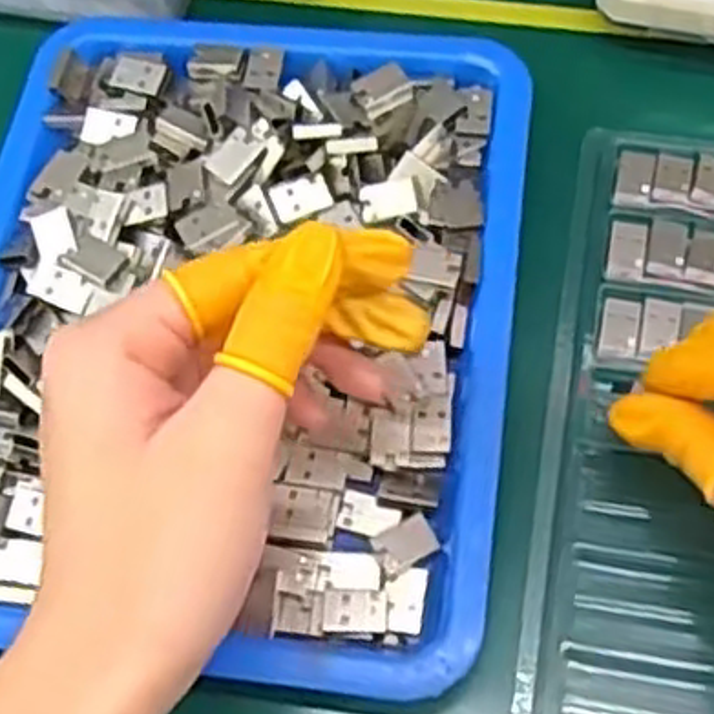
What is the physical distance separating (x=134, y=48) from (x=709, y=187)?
0.673 ft

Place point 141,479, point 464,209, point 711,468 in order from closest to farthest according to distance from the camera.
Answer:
point 141,479
point 711,468
point 464,209

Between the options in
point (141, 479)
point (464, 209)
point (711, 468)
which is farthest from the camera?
point (464, 209)

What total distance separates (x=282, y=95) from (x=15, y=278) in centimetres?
10.5

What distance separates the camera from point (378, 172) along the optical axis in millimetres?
352

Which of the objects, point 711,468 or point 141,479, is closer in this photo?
point 141,479

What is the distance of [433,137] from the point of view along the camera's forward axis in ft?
1.178

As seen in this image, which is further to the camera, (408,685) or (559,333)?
(559,333)

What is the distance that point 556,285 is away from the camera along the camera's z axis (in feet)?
1.185

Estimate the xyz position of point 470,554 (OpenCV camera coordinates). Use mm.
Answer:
(31, 53, 299)

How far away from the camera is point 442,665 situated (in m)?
0.288

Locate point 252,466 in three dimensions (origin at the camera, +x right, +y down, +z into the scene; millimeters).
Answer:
(-23, 24, 248)

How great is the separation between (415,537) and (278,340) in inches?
3.77

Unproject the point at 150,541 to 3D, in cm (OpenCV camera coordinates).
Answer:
(-4.4, 3.9, 24.0)

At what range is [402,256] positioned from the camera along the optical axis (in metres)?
0.277

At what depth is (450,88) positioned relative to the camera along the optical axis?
36.6 centimetres

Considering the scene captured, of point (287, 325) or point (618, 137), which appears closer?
point (287, 325)

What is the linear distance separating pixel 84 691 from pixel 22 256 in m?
0.159

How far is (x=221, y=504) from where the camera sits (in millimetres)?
243

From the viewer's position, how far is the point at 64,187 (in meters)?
0.359

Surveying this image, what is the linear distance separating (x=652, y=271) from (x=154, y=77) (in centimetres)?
18.0

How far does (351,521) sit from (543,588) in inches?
2.29

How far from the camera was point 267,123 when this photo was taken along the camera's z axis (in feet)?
1.183
